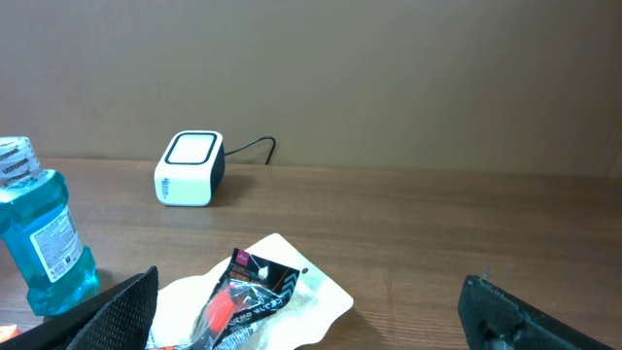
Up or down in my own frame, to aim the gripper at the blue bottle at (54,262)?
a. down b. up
a
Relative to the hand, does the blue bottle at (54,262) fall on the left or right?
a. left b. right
a
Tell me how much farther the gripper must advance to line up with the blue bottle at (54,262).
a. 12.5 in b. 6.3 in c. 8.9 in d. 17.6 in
b
